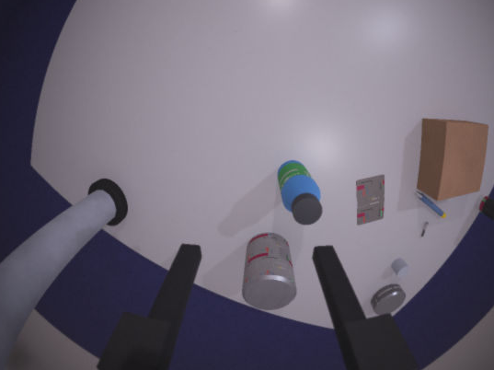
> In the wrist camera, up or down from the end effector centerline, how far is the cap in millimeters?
213 mm down
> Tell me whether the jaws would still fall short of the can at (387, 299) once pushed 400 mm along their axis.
no
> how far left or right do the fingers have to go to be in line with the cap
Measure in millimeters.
286 mm to the right
